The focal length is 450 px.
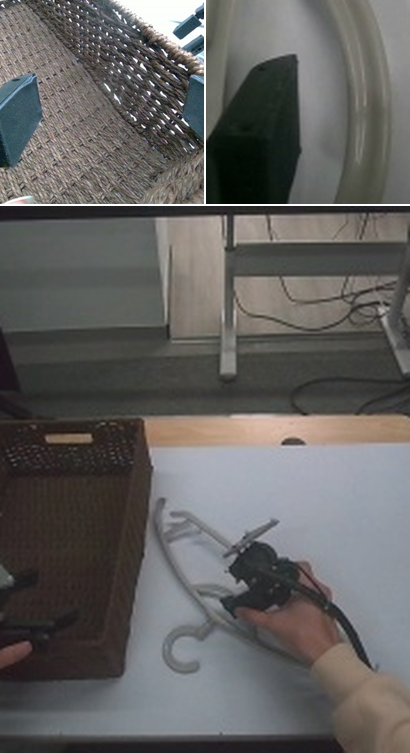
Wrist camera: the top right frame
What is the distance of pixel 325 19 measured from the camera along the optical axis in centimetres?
12.4

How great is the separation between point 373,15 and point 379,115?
0.027 metres

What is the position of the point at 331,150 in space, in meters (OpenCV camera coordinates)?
(0.007, 0.013, 0.120)

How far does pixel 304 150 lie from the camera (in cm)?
12.2

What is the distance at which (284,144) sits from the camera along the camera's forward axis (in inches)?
3.22

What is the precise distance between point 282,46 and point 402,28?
3.3 centimetres

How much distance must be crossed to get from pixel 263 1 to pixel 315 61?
0.023 m

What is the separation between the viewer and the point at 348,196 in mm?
111

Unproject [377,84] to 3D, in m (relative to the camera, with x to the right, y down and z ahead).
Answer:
(0.018, -0.005, 0.114)

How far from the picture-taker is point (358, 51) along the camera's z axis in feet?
0.379

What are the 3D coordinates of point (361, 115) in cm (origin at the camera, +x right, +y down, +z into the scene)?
(1.4, 0.3, 11.3)

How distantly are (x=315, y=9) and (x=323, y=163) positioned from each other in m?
0.042

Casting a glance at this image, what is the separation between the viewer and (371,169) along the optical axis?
11.2 cm

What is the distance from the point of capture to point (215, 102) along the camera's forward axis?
0.335ft

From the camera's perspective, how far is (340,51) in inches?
4.84

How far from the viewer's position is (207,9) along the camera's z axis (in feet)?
0.409
